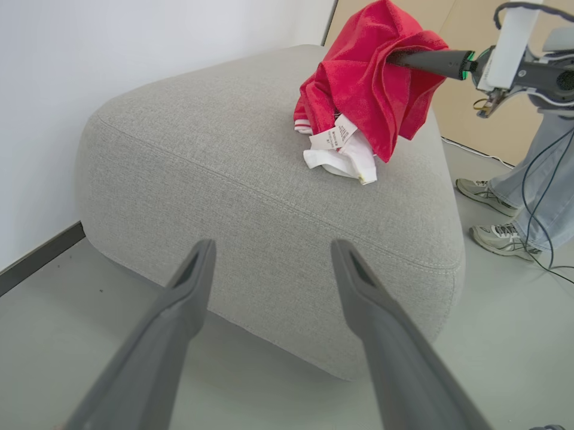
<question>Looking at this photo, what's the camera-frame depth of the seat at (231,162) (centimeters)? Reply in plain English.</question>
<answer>The camera is separated from the seat at (231,162) by 33.4cm.</answer>
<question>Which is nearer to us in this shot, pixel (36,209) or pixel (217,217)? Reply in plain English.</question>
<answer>Comparing pixel (36,209) and pixel (217,217), the smaller distance from the camera belongs to pixel (217,217).</answer>
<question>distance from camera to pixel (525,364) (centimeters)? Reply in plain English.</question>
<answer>Measured from the camera, pixel (525,364) is 67.2cm away.</answer>
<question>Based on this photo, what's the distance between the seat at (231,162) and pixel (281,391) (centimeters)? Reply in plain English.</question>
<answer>A string stretched from the seat at (231,162) to pixel (281,391) would measure 39.0cm.</answer>
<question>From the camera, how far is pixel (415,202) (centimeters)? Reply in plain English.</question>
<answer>In this image, the depth of pixel (415,202) is roughly 35.6cm.</answer>
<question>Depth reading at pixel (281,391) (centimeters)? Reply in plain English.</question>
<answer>Measured from the camera, pixel (281,391) is 48.9cm away.</answer>
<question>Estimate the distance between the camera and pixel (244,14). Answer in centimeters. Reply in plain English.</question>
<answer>Along the camera's viewing axis, pixel (244,14) is 76.5cm out.</answer>
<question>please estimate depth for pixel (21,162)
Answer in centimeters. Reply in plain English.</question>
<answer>Looking through the camera, pixel (21,162) is about 41.2cm away.</answer>
